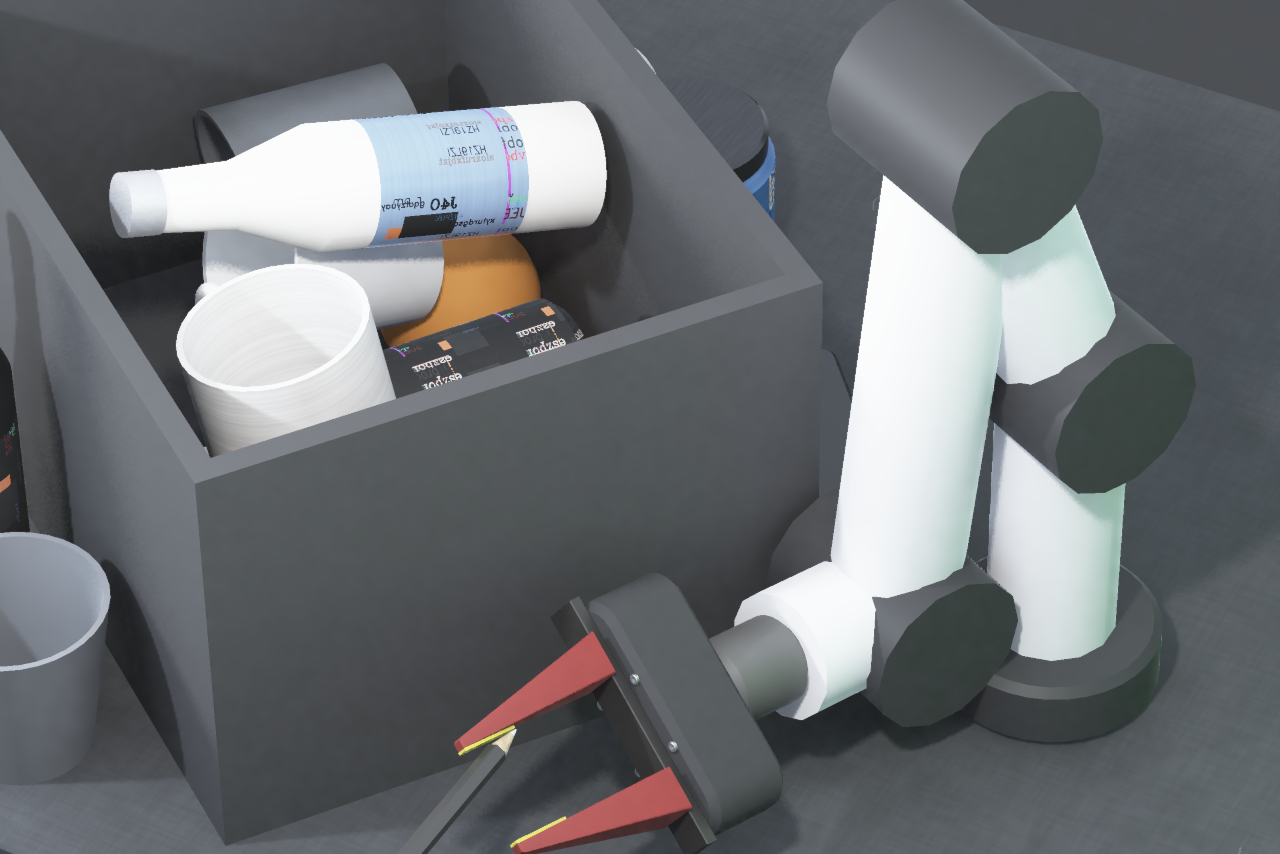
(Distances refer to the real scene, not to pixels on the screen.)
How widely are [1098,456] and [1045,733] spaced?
0.163 m

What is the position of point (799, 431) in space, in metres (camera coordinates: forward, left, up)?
(2.416, -0.072, -0.002)

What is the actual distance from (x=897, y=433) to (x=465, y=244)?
34.9cm

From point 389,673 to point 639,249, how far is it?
0.266m

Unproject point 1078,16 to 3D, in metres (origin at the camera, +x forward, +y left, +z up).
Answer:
(4.326, -0.355, 0.333)

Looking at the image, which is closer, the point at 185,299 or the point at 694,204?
the point at 694,204

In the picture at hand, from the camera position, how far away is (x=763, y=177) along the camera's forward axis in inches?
103.28

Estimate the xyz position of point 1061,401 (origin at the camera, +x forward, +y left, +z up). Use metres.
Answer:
(2.321, -0.183, 0.011)

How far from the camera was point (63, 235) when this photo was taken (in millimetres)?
2393

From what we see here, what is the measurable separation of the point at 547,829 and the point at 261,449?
0.205m

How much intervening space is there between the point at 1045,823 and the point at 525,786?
23.7 centimetres

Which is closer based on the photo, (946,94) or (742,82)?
(946,94)

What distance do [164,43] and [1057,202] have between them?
1.889 ft

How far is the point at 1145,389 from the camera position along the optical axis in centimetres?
234.2

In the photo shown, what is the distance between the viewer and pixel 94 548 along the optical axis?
8.119 ft

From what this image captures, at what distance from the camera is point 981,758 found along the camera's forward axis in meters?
2.451

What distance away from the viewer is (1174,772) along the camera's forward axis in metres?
2.443

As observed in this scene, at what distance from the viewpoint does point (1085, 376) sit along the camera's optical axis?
2317 mm

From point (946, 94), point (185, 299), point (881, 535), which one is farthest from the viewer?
point (185, 299)

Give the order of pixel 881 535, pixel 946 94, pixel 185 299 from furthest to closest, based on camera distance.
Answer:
1. pixel 185 299
2. pixel 881 535
3. pixel 946 94

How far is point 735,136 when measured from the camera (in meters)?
2.618

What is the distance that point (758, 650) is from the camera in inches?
93.24
